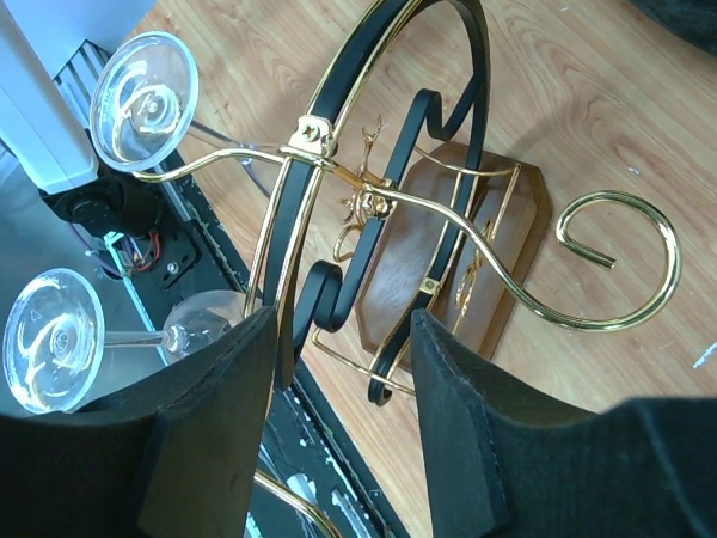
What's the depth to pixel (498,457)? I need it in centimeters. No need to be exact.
6 cm
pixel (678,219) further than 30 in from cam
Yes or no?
No
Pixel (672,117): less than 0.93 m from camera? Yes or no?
Yes
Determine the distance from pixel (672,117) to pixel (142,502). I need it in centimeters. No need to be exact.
45 cm
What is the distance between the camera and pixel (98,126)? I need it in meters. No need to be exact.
0.23 m
